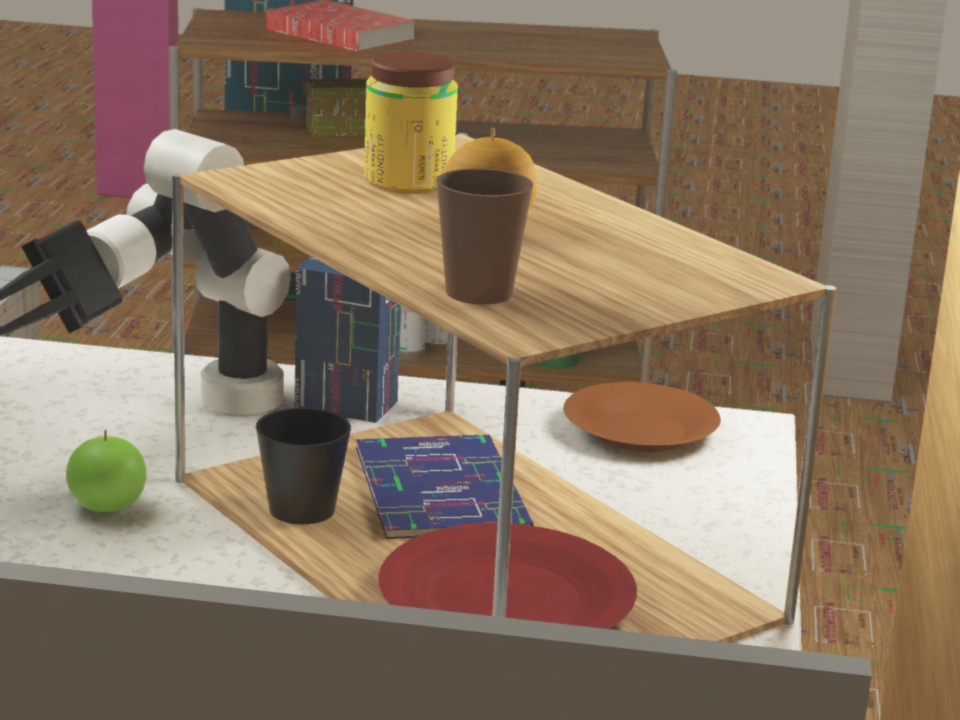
(1) Give your best guess for how wide the cup seen at (482, 232) is.
A. 0.03 metres
B. 0.06 metres
Solution: B. 0.06 metres
(2) Is the book nearer to the camera than the cup seen at (482, 232), or the other way round?
A. the cup
B. the book
Solution: A. the cup
(3) Tell me how long the cup seen at (482, 232) is, end to end.
A. 0.10 metres
B. 0.16 metres
Solution: A. 0.10 metres
(4) Quick one: depth of the plate seen at (641, 415)?
A. 0.95 metres
B. 1.98 metres
Solution: B. 1.98 metres
